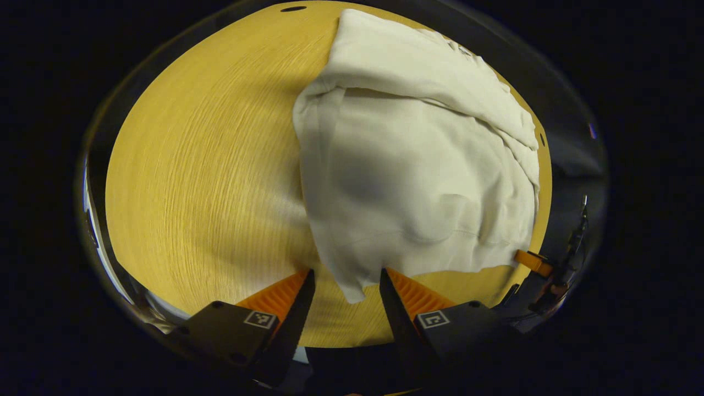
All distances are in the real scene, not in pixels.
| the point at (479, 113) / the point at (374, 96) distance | 118 mm |
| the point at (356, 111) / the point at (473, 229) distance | 178 mm |
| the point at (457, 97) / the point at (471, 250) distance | 184 mm |
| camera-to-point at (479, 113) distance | 127 mm |
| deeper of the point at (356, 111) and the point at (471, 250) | The point at (471, 250) |
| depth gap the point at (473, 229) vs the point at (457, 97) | 40 mm |
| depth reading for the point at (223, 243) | 141 mm |
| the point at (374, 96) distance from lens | 122 mm |
